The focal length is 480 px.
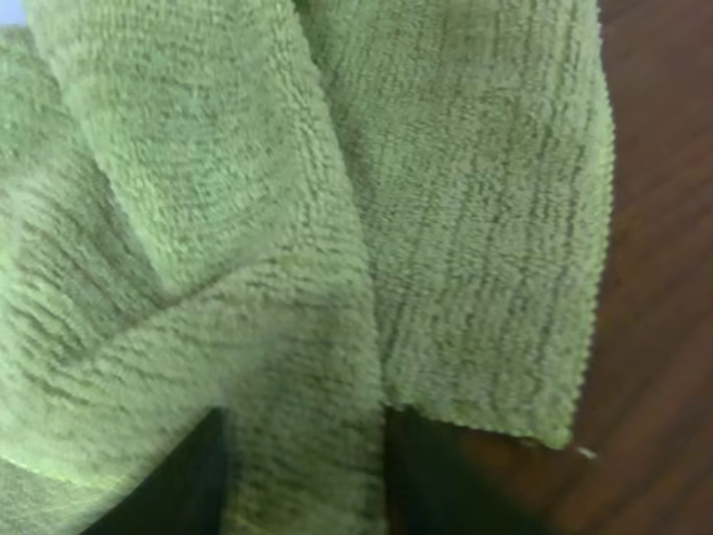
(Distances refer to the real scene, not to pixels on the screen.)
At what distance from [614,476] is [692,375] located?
0.024m

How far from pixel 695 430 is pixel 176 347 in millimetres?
98

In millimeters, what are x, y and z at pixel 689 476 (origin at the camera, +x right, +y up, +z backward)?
(58, -36, -90)

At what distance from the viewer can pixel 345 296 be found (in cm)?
10.0

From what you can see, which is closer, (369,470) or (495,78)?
(369,470)

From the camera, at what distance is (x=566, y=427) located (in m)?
0.095

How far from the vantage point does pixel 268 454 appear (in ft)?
0.312

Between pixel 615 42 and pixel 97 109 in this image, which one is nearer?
pixel 97 109

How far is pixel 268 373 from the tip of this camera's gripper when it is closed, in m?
0.015

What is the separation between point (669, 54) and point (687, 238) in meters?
0.049

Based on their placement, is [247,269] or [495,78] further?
[495,78]

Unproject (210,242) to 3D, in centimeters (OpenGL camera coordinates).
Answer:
(-3.4, 0.6, -10.9)

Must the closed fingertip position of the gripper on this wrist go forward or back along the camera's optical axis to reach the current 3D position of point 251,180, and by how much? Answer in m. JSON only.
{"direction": "forward", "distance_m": 0.018}

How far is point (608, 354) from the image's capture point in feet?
0.327

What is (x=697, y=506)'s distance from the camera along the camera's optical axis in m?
0.088

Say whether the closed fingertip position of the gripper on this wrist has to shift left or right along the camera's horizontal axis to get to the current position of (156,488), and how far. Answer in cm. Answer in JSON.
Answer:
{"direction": "left", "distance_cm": 1.6}

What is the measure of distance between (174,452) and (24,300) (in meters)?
0.058

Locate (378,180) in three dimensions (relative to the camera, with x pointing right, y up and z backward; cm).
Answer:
(0.5, 2.2, -12.3)

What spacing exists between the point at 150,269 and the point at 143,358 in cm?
2.4

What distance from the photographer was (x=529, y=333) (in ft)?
0.336

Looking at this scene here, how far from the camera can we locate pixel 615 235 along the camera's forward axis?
4.26 inches

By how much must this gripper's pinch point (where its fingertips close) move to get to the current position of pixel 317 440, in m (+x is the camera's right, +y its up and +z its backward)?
(0.002, 0.000, -0.001)

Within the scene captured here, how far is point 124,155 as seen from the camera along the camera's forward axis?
105mm

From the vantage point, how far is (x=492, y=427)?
9.7 centimetres
